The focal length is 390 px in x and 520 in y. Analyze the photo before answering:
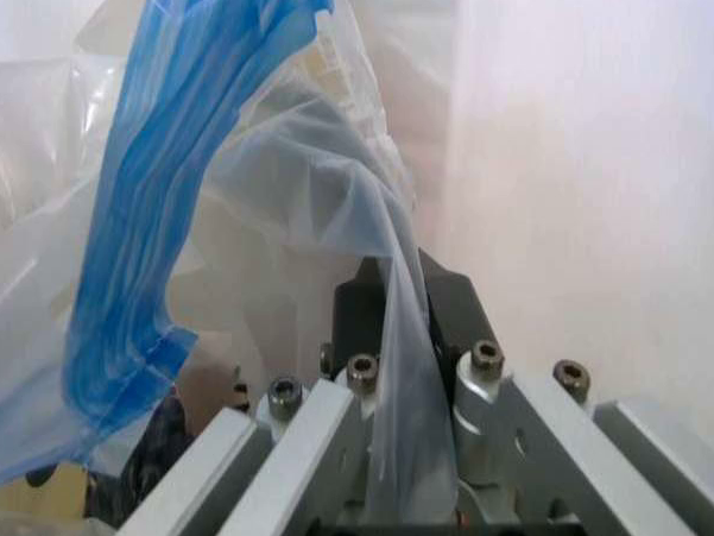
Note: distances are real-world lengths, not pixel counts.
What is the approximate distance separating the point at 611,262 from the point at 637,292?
0.131 ft

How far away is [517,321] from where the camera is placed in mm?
436

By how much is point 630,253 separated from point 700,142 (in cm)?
9.0

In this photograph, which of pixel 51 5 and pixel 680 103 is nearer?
pixel 680 103

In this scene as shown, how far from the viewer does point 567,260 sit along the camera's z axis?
400 mm

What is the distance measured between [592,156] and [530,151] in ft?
0.18

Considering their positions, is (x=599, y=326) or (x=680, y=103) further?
(x=599, y=326)

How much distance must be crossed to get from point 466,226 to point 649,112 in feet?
0.56

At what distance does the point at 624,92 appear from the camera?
335 mm

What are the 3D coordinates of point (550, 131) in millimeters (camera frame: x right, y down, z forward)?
(179, -95, 357)

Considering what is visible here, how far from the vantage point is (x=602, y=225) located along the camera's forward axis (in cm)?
37.9

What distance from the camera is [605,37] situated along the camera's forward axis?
32.3cm

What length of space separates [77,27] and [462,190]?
436mm

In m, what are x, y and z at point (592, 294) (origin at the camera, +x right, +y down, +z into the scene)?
(0.248, 0.021, 0.407)

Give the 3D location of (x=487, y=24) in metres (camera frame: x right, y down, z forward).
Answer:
(0.114, -0.159, 0.335)

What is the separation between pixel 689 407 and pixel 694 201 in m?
0.19

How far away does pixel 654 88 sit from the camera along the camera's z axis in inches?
12.97

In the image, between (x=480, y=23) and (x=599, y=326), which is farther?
(x=599, y=326)

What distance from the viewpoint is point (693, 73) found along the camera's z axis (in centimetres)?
32.0

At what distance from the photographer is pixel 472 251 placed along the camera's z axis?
1.366 feet

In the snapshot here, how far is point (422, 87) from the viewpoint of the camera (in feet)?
1.13
